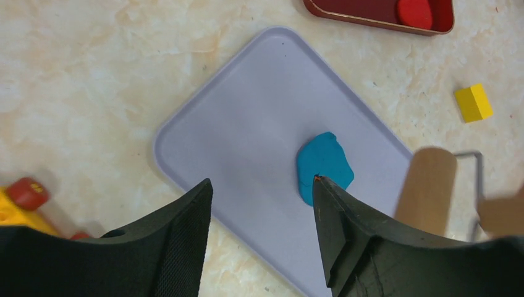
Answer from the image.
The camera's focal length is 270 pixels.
Seen from the camera, does reaching the red disc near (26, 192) from its left put the hand between the tan wooden roller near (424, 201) and the red disc?
(1) no (2) yes
1
Scanning sideways across the image, starting from which edge, left or right, would the red disc turn up sooner?
(1) left (2) right
1
If a cord tied at the lens exactly reached the teal-blue dough, would it be too short for the tan wooden roller?
(1) yes (2) no
2
Would the tan wooden roller have to shift right in the image to move horizontally toward the teal-blue dough?
(1) yes (2) no
2
